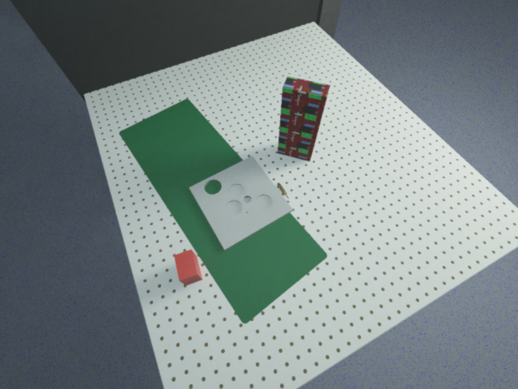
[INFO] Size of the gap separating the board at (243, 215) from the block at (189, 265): 6 cm
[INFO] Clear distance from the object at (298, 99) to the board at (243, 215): 7 cm
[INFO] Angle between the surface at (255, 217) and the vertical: 90 degrees
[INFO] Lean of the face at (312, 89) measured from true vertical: 88 degrees
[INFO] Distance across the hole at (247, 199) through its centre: 2 cm
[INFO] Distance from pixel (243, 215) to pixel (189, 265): 18 cm
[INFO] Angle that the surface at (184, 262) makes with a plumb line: 90 degrees
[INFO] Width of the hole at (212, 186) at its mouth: 5 cm
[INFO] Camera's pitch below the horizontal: 61 degrees
